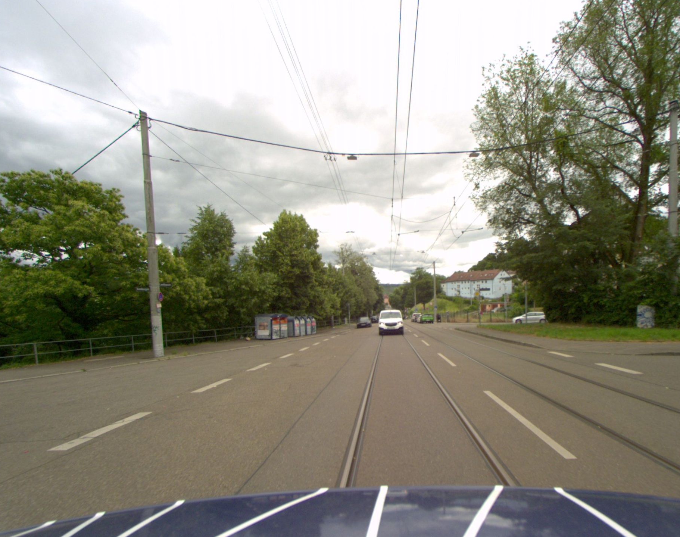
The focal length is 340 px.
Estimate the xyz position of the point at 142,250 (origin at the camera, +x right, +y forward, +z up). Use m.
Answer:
(-9.75, 18.94, 0.75)

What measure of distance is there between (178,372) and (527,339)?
1526 cm

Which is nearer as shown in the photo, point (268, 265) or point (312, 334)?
point (312, 334)

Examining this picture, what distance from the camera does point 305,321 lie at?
97.5 feet

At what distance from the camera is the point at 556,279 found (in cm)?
1853

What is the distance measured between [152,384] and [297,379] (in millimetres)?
4105

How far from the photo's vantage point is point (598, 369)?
7.75m

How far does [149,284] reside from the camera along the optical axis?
712 inches

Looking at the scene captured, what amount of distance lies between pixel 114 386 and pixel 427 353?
33.3 feet

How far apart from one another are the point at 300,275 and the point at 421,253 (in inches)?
529

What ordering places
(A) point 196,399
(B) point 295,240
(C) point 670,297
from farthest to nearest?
(B) point 295,240 > (C) point 670,297 > (A) point 196,399

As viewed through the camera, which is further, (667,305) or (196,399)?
(667,305)

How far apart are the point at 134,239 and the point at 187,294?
399cm

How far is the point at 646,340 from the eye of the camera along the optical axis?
1056 cm

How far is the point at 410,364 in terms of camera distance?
1042cm

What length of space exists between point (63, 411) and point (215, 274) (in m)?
18.1

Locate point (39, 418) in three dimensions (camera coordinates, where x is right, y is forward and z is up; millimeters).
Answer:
(-5582, 6881, -2875)

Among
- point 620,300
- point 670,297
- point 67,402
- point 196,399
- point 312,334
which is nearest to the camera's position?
point 196,399

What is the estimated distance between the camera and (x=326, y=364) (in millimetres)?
11576

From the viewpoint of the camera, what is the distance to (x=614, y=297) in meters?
17.4

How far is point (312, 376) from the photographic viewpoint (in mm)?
9251

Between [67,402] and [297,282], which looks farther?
[297,282]

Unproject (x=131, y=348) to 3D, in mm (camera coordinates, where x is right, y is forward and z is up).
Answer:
(-11446, 20265, -4586)
